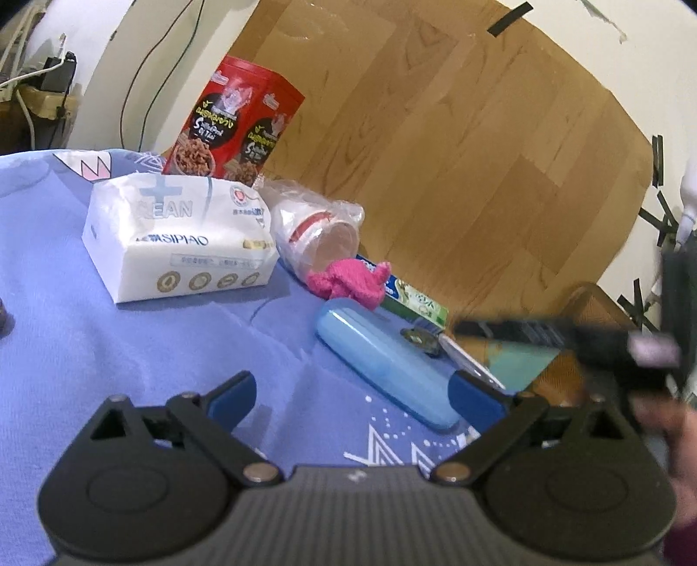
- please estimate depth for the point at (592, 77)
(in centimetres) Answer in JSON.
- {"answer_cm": 35.1}
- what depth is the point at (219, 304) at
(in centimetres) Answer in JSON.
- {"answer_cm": 22.0}
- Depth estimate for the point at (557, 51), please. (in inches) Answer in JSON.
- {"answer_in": 13.8}
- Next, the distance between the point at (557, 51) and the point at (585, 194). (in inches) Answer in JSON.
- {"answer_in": 10.1}
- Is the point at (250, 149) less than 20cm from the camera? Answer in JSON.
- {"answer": false}
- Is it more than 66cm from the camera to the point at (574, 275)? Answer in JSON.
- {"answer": false}
